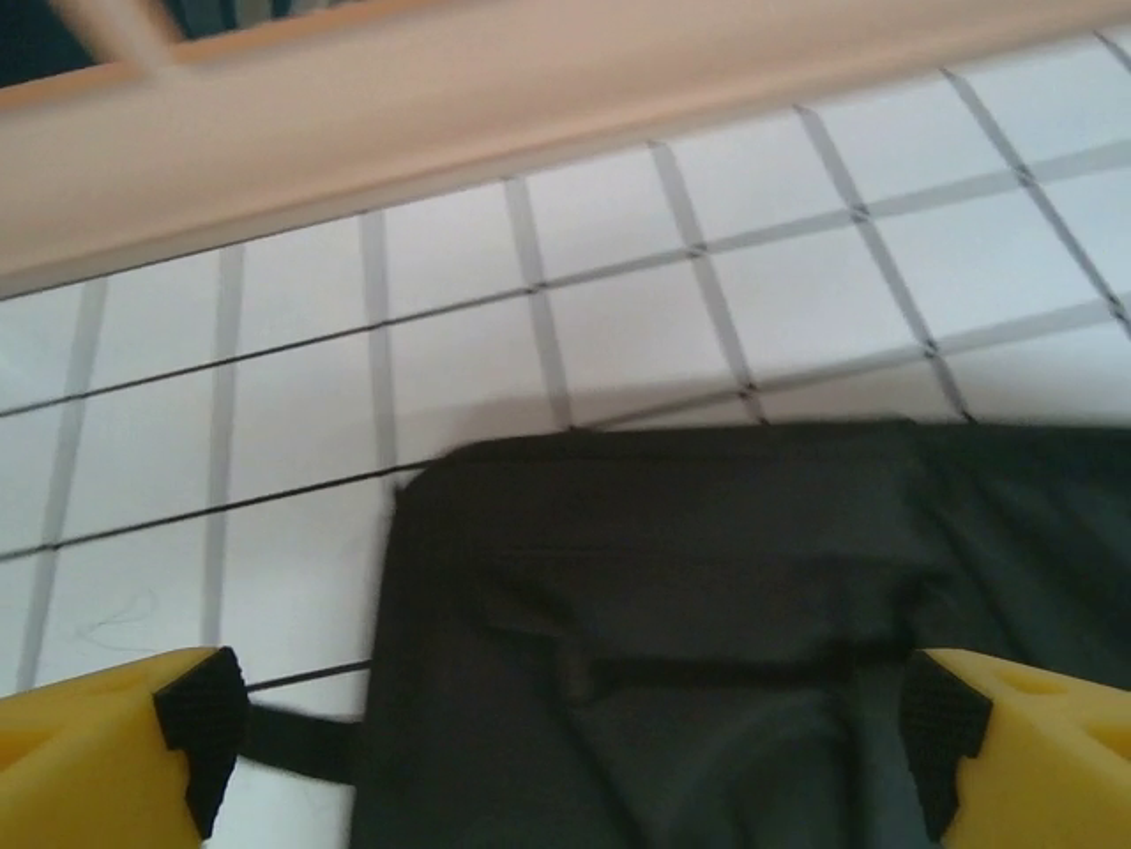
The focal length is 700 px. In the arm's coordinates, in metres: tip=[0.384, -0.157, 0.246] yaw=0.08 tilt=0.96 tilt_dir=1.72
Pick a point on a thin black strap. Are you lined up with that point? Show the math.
Thin black strap: pixel (292, 733)
Spot straight below the gripper: (627, 769)
Offset right in the image ≈ -0.156 m
Offset up in the image ≈ 0.016 m
Image right, in the arm's axes = (cos(yaw), sin(yaw)) = (cos(0.08), sin(0.08)) = (0.997, 0.080)
Image up, in the arm's axes = (-sin(yaw), cos(yaw)) = (-0.080, 0.997)
Move = offset right · image right + offset up · image up = -0.156 · (0.997, 0.080) + 0.016 · (-0.080, 0.997) = (-0.157, 0.003) m
Goal = tip + move = (0.384, -0.157) + (-0.157, 0.003) = (0.227, -0.154) m
Length of the move = √((-0.157)² + 0.003²) = 0.157 m
Lined up (within 0.02 m)? 0.157 ≥ 0.02, so no
